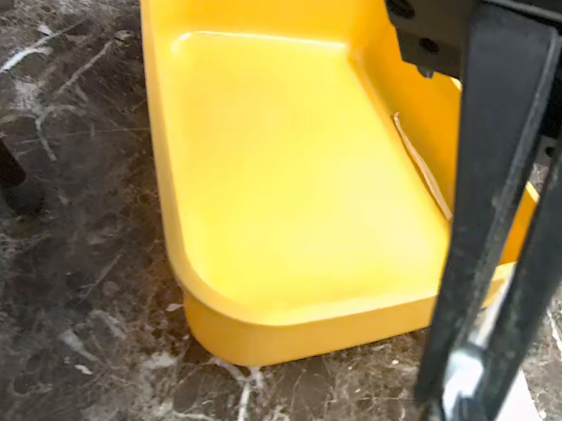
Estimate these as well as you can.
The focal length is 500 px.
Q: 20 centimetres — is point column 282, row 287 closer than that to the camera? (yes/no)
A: no
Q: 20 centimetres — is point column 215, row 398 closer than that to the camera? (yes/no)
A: no
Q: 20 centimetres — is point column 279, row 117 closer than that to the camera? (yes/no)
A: no
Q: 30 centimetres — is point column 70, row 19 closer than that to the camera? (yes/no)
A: no
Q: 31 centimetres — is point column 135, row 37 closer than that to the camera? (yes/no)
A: no
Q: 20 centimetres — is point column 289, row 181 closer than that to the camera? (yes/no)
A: no
